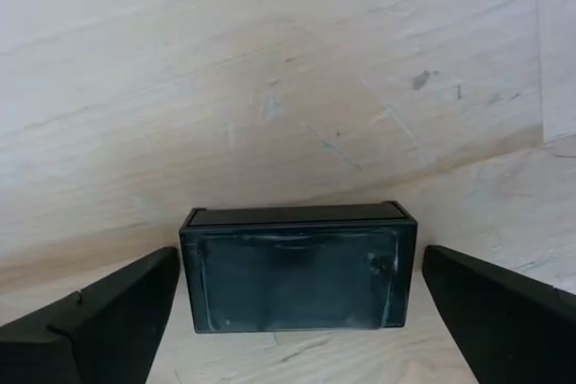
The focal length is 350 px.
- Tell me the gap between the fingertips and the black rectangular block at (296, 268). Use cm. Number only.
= 1.6
